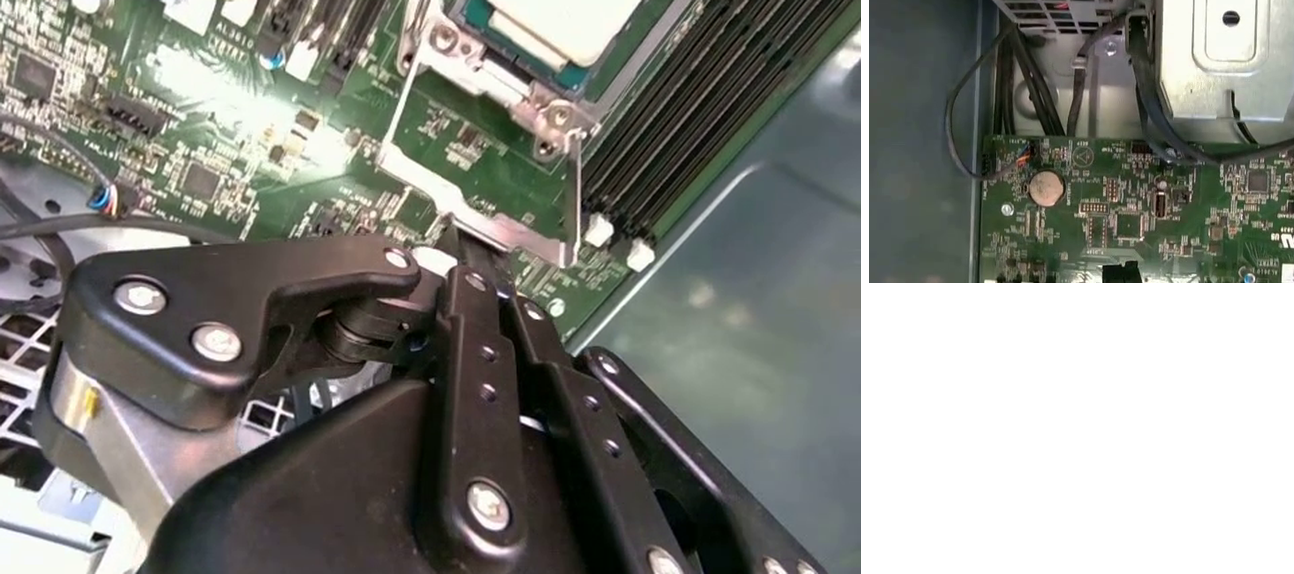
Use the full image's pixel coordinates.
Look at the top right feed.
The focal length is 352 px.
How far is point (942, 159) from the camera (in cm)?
16.6
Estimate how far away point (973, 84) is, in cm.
19.6
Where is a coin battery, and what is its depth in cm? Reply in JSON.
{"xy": [1047, 186], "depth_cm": 20.1}
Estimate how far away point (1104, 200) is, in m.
0.206
